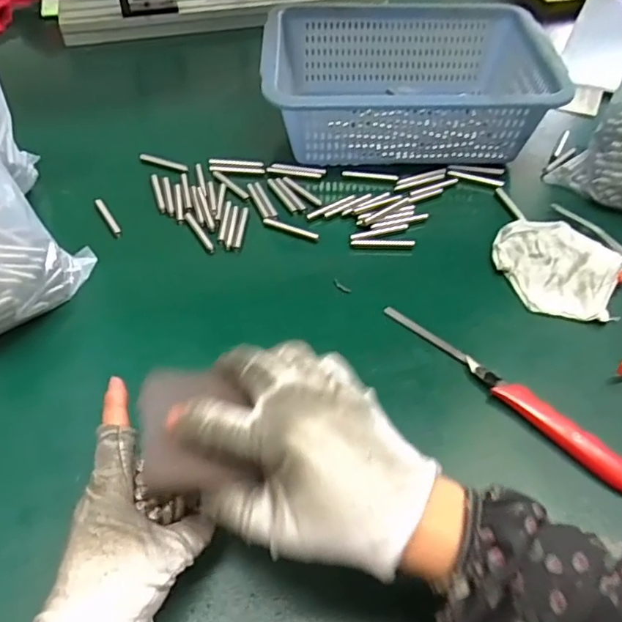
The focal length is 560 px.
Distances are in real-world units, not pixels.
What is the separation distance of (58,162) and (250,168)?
0.214m

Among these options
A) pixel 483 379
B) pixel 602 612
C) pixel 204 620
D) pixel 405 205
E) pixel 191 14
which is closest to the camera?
pixel 602 612

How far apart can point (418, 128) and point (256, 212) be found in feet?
0.766

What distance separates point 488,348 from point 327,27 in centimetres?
46.1

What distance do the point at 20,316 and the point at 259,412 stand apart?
25.9 cm

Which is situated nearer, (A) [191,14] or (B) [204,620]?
(B) [204,620]

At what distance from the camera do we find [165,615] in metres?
0.321

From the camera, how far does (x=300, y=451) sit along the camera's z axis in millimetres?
268

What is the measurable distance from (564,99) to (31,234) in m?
0.498

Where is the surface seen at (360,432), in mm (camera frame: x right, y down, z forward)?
(25, 62, 285)

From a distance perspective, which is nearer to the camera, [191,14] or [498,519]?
[498,519]

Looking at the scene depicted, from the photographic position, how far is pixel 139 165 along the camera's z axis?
62.3cm

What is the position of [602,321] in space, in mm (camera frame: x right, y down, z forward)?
(242, 9, 468)

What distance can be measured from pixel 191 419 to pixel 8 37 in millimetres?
902

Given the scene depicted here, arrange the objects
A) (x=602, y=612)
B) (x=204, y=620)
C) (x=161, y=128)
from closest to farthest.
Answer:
1. (x=602, y=612)
2. (x=204, y=620)
3. (x=161, y=128)

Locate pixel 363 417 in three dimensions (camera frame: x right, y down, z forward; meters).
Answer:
(0.028, 0.057, 0.298)

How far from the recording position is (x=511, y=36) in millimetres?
667

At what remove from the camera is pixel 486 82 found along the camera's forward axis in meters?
0.709

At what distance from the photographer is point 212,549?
1.130 feet

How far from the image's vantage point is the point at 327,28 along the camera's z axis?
27.52 inches

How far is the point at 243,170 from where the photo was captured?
0.613 m

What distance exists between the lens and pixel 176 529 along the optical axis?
309mm

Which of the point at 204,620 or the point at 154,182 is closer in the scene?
the point at 204,620
